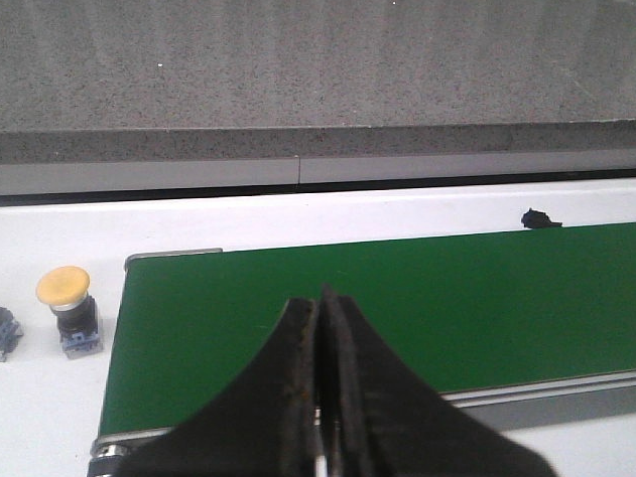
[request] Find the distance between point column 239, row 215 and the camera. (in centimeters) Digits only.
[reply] 56.2
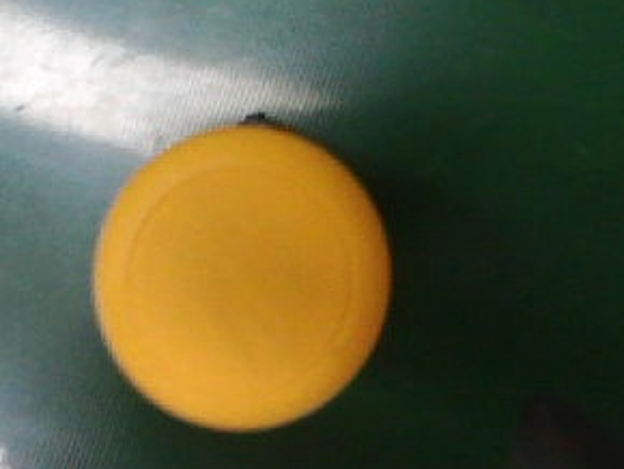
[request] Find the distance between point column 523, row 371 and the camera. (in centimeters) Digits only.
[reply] 20.8
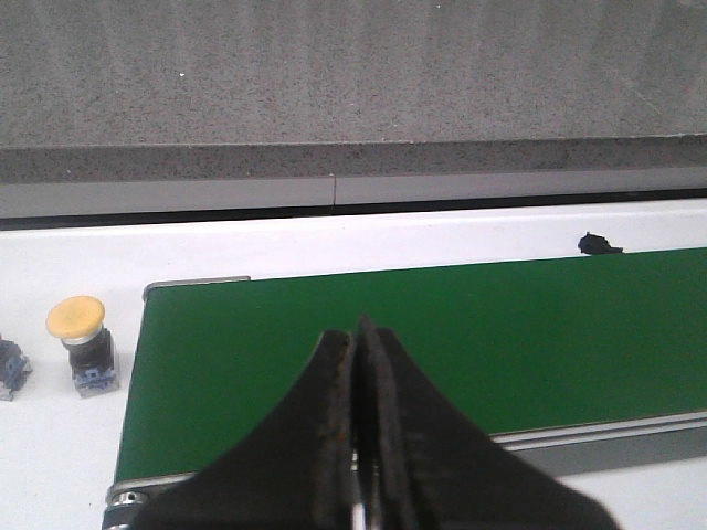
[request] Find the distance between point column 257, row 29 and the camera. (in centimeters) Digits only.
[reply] 72.5
